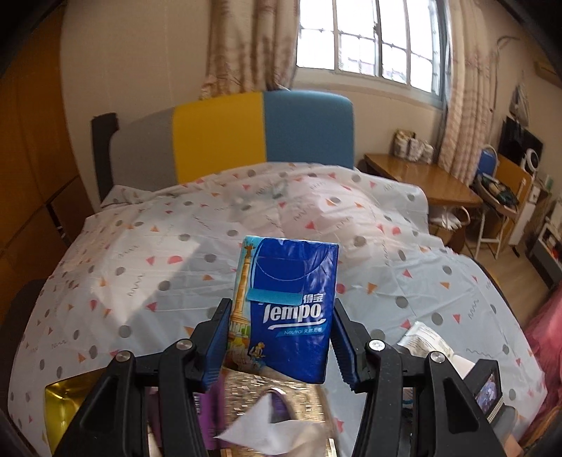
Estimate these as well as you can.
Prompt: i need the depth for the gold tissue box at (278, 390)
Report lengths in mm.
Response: Around 193 millimetres.

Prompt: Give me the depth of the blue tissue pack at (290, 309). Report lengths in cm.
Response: Around 9.5 centimetres.

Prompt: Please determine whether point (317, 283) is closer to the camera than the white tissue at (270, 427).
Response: Yes.

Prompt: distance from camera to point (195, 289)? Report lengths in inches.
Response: Around 16.8 inches.

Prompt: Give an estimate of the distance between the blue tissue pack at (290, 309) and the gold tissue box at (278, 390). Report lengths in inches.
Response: Around 6.3 inches.

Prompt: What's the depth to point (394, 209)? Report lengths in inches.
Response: Around 25.8 inches.

